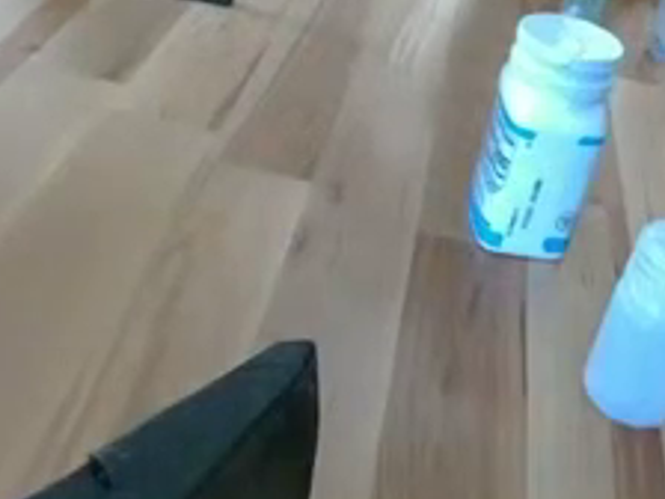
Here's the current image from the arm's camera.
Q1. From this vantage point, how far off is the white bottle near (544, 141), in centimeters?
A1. Around 34.6 centimeters.

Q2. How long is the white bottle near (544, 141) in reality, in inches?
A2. Around 3.6 inches.

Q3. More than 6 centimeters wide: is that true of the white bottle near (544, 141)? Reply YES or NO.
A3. NO.

